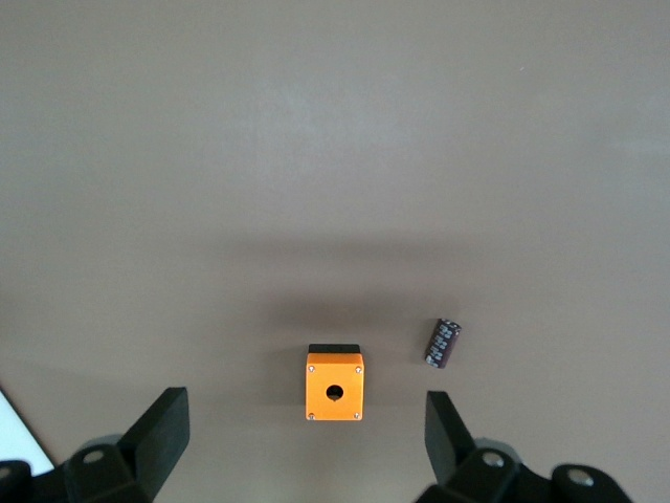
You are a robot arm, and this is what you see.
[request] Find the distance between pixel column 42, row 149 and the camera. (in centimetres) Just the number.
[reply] 50.2
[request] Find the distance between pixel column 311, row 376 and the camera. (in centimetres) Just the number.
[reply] 50.5
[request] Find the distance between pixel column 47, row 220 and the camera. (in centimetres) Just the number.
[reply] 51.9
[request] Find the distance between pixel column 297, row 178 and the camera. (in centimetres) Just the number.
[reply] 51.6
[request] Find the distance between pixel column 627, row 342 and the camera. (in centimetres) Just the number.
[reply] 57.1
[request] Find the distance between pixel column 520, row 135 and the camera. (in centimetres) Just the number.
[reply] 51.3
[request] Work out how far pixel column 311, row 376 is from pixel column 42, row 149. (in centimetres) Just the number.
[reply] 44.1
